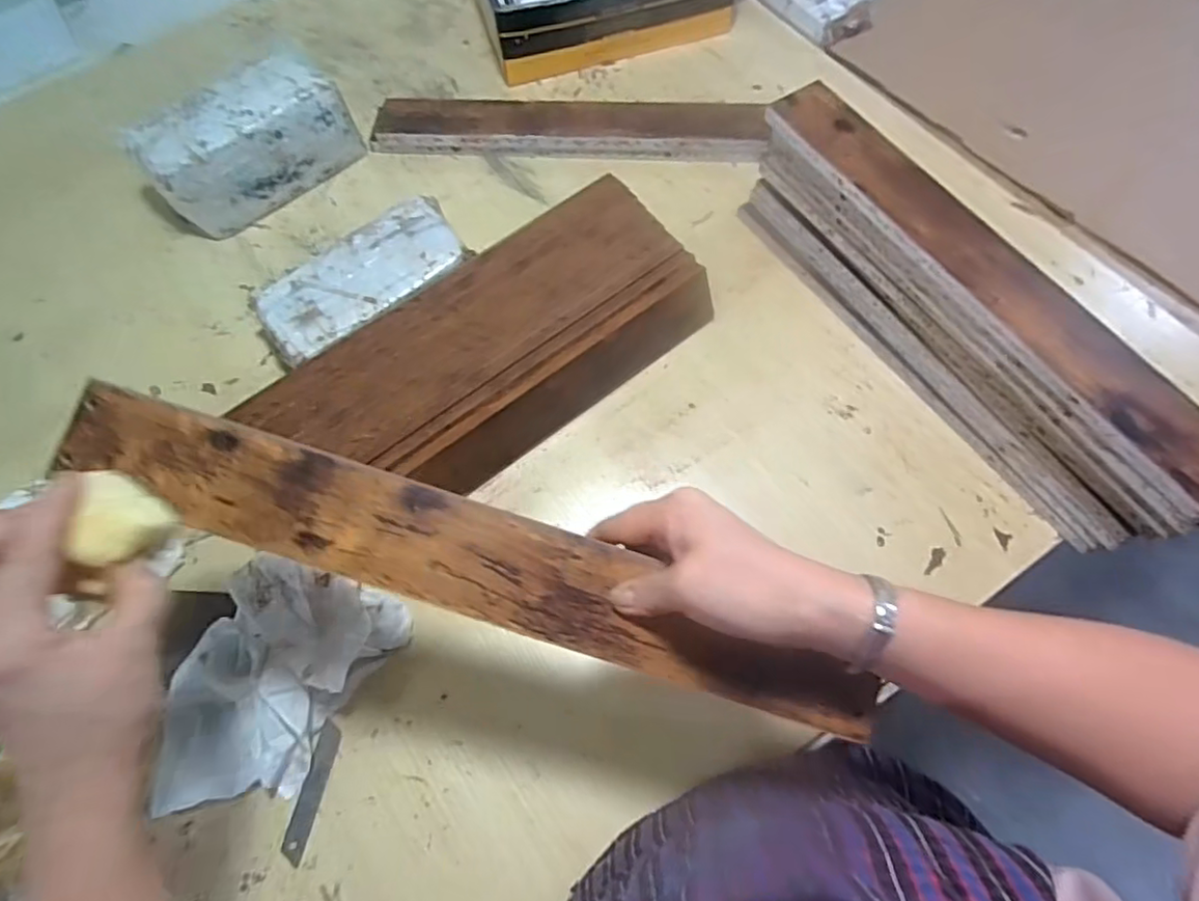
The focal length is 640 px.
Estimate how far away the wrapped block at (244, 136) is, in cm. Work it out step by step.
Edge pixels: (159, 194), (340, 90)
Real size ≈ 23.2 cm
Apparent size = sqrt((340 - 159)^2 + (194 - 90)^2) = 209 px
Distance = focal length * real size / apparent size = 640 * 23.2 / 209 = 71.0 cm
